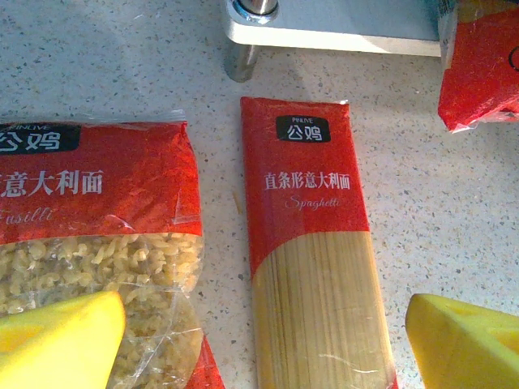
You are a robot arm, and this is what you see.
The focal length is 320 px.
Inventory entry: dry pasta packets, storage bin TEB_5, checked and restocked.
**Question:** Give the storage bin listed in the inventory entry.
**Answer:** The storage bin listed is TEB_5.

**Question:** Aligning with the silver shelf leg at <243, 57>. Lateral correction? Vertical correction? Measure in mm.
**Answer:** left 16 mm, up 57 mm

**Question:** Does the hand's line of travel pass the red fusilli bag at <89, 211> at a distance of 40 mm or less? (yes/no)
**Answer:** no

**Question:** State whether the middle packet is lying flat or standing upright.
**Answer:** The middle packet is lying flat on the surface.

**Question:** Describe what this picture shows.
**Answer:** Red packets of pasta, including fusilli and spaghetti, lie on a speckled surface near a metal shelf, with two yellow gripper fingers in the foreground.

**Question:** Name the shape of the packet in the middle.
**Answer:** A long, narrow rectangle

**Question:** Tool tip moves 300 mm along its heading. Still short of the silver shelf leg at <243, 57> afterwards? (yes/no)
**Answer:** no

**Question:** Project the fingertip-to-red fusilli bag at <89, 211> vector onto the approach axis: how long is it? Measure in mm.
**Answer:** about 62 mm

